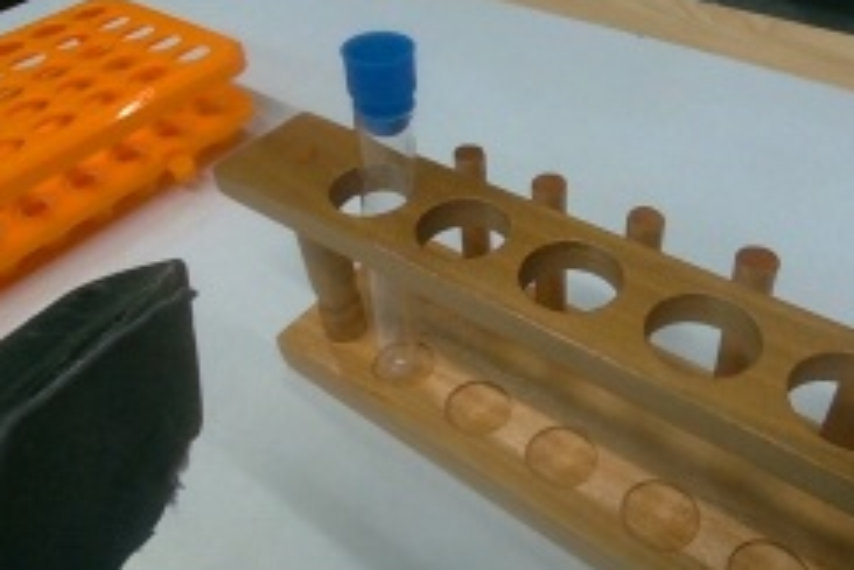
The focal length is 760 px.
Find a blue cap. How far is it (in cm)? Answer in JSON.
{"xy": [379, 50], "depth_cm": 16.6}
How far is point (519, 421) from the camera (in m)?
0.222
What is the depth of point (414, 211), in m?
0.186
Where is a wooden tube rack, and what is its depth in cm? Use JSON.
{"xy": [820, 550], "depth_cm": 18.7}
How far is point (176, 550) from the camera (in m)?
0.216
